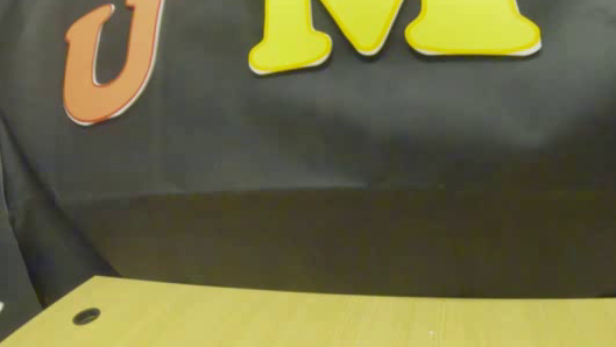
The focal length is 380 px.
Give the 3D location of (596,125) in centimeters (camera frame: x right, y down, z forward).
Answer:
(30.2, -9.0, 33.7)

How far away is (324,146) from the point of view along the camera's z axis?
46.6cm

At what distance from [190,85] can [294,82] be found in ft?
0.545

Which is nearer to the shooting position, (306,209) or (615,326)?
(615,326)

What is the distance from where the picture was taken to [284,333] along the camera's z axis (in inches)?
16.03

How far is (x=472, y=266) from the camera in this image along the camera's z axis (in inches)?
16.80

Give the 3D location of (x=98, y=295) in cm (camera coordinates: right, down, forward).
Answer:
(-41.0, 22.2, 62.4)

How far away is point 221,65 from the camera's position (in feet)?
1.680

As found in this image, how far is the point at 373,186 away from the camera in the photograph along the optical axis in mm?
451

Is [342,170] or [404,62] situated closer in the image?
[404,62]

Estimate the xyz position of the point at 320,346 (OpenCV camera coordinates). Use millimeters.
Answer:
(11, 204, 367)

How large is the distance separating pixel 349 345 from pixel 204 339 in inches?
7.32

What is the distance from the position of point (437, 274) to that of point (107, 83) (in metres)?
0.650

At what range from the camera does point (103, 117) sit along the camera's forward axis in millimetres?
622

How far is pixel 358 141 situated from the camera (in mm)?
447

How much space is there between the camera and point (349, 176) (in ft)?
1.507

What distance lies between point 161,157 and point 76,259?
1.186 feet

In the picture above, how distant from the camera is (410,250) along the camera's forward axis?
1.489 feet

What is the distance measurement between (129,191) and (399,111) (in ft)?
1.489

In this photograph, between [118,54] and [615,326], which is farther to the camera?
[118,54]

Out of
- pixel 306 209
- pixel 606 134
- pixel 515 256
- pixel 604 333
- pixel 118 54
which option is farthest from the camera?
pixel 118 54

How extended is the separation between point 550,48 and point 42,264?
0.959 m

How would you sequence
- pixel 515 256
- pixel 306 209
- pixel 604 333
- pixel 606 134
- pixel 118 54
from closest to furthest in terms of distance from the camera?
pixel 604 333
pixel 606 134
pixel 515 256
pixel 306 209
pixel 118 54
